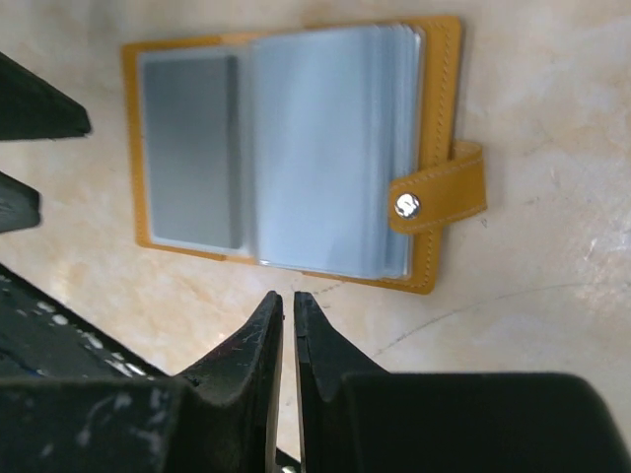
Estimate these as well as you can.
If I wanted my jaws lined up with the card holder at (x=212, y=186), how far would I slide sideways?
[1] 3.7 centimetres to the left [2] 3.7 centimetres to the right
1
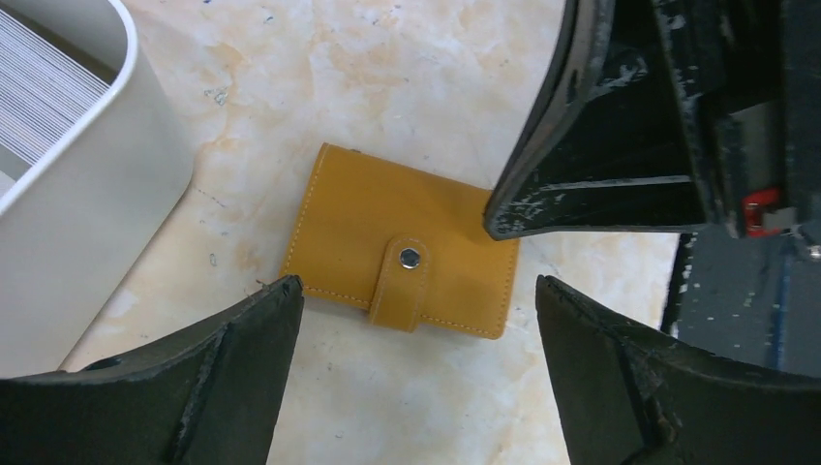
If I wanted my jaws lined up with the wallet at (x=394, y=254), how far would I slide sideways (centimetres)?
1.0 centimetres to the left.
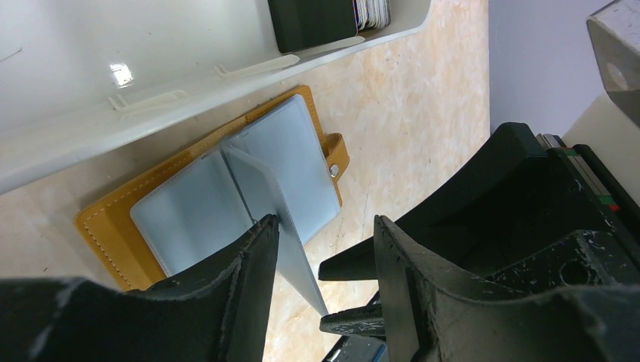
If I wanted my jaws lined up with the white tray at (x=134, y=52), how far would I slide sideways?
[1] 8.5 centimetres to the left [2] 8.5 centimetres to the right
1
